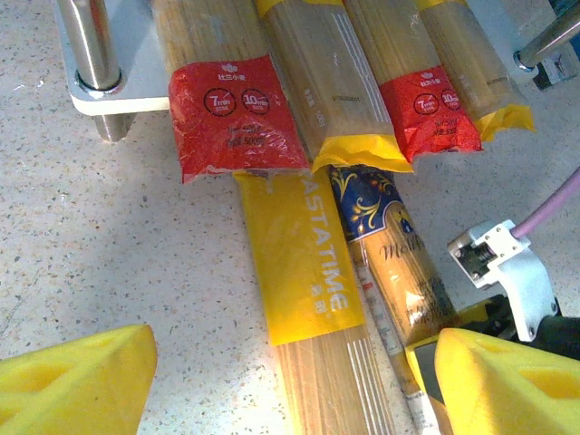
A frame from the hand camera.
Prompt: Turn the photo upside down with a half-turn. Is the yellow spaghetti pack @ <337, 104> then to the right or left of the red pack @ <230, 111>?
Response: left

Prompt: If the red pack @ <230, 111> got shoved toward the yellow spaghetti pack @ <337, 104>, would it move to the right from the camera's view?
Response: yes

